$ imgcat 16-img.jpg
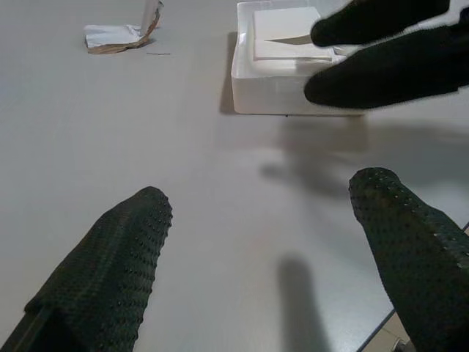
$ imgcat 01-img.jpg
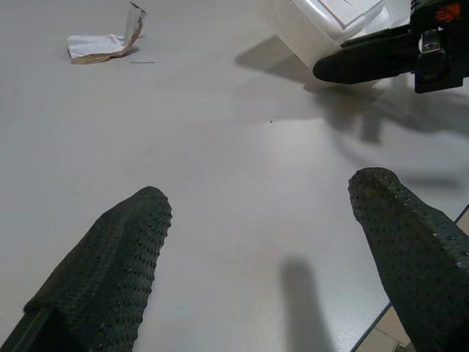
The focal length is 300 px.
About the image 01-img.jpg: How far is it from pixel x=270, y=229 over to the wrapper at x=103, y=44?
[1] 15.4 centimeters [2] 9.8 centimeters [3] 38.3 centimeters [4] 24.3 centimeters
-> [4] 24.3 centimeters
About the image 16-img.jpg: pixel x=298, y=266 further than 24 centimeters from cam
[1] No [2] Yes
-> [1] No
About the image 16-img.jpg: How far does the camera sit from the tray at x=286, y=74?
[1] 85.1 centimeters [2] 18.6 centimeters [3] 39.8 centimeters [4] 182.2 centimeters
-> [2] 18.6 centimeters
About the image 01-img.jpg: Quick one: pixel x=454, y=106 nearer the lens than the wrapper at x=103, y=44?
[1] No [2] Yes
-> [2] Yes
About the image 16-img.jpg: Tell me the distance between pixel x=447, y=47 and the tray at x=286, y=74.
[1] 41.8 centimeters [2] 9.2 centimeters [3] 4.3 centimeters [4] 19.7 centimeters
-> [2] 9.2 centimeters
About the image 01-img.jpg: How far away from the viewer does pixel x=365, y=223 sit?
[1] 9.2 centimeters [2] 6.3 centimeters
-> [1] 9.2 centimeters
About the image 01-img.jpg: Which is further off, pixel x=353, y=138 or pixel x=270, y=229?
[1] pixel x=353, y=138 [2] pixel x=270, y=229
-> [1] pixel x=353, y=138
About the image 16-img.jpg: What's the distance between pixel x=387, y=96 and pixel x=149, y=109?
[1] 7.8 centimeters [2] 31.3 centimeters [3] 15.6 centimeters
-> [3] 15.6 centimeters
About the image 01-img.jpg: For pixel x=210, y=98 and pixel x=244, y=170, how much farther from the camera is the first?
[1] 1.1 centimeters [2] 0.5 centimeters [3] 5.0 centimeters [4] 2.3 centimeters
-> [3] 5.0 centimeters
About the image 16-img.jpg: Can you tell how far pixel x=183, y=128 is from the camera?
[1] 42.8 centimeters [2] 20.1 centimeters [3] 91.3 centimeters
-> [2] 20.1 centimeters
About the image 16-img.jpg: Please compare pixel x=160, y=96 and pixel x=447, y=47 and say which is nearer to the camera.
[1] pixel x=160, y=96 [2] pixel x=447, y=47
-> [2] pixel x=447, y=47
